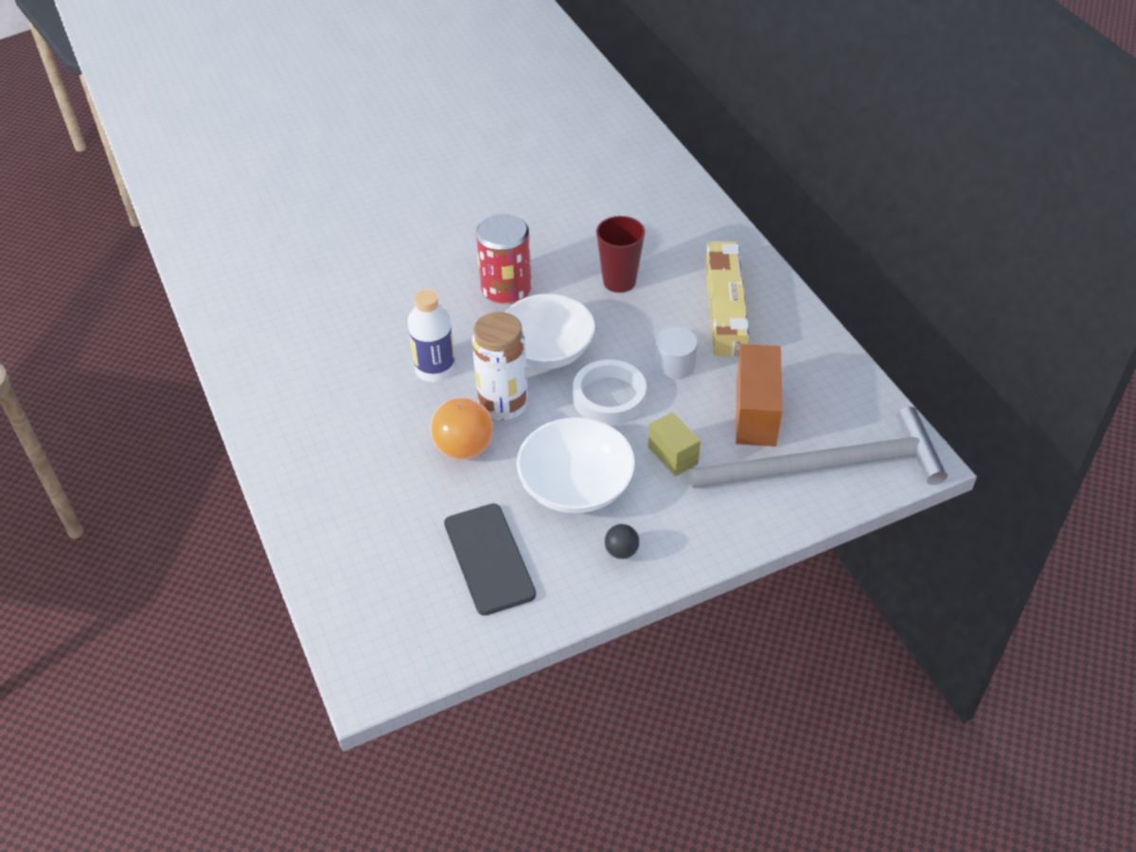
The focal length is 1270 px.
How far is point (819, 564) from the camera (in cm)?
243.7
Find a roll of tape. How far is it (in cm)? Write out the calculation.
Pixel: (610, 371)
Edges: (573, 392), (645, 392)
Size in pixels = 645 - 573 = 72 px
Real size ≈ 9.4 cm
Distance from the camera = focal length × real size / size in pixels = 1270 × 9.4 / 72 = 165.8 cm
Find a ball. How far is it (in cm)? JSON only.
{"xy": [622, 541], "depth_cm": 148.4}
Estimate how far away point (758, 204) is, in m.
2.269
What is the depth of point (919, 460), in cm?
158.6
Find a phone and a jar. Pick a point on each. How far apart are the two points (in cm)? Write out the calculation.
Phone: pixel (489, 559), depth ≈ 150.5 cm
Jar: pixel (501, 364), depth ≈ 157.8 cm
Gap across the image ≈ 23.5 cm
Depth gap = 157.8 - 150.5 = 7.3 cm
Straight-line distance = √(gap across the image² + depth gap²) = √(23.5² + 7.3²) = 24.6 cm
